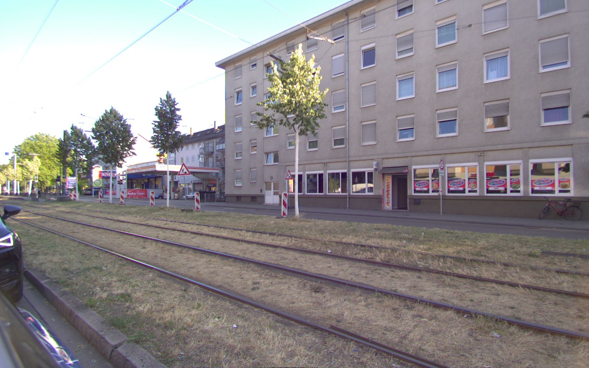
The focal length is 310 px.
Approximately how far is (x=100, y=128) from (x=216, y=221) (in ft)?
59.6

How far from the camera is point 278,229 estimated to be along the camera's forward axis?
10744mm

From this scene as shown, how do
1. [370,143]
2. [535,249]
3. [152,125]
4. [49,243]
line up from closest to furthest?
[535,249] < [49,243] < [152,125] < [370,143]

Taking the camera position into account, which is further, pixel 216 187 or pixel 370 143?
pixel 216 187

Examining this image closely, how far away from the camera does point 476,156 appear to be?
1745cm

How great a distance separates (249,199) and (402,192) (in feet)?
46.2

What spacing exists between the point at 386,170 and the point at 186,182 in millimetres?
54703

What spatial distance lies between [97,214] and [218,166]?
4006 centimetres

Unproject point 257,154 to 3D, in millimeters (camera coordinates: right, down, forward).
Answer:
(-3109, -2665, 29143)

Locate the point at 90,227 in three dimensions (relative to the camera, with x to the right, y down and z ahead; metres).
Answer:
(-7.99, 1.73, 12.23)

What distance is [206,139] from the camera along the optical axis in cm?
6182

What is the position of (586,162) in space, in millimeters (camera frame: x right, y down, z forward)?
(14038, -961, 14482)

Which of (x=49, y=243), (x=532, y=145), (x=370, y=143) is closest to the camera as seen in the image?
(x=49, y=243)

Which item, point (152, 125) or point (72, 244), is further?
point (152, 125)

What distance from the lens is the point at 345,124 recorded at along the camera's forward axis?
23011mm

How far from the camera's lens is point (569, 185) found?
1498 cm

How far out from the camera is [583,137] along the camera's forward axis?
14.5m

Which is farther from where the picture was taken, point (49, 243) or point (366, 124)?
point (366, 124)

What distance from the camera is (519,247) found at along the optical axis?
690 cm

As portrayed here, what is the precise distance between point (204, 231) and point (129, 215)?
32.2 ft

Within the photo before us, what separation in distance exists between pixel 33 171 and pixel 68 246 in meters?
56.8

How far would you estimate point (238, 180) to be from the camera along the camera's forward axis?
31.0m

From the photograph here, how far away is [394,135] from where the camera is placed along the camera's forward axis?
67.3ft
